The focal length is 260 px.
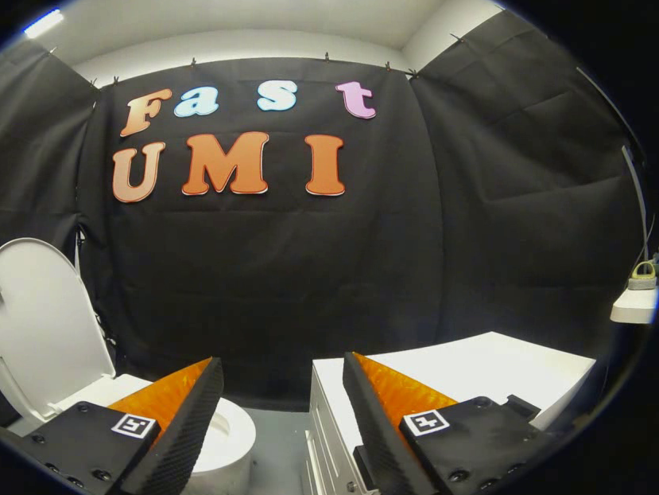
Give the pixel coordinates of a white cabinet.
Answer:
(469, 372)

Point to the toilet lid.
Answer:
(44,317)

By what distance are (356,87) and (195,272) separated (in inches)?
54.49

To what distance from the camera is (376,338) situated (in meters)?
1.157

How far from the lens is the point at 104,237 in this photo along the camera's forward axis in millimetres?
1015

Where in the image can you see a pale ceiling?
(247, 7)

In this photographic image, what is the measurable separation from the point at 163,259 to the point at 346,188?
92.4cm

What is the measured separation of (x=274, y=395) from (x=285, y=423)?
538mm

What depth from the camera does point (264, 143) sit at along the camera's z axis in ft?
3.502

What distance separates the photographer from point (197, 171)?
1025mm

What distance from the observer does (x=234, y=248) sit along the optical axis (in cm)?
106.8

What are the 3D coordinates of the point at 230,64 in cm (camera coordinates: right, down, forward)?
(-51.6, -126.4, 109.5)

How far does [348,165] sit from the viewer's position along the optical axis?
113.0 cm

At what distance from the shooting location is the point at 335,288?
3.727 ft

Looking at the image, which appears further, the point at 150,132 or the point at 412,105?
the point at 412,105

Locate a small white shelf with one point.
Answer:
[635, 305]

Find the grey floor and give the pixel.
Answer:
(278,454)

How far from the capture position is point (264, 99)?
109.1cm

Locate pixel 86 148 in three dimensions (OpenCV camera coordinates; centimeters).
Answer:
(-137.0, -70.7, 90.5)

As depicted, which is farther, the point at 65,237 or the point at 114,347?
the point at 114,347

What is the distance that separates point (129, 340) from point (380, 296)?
139.4 centimetres
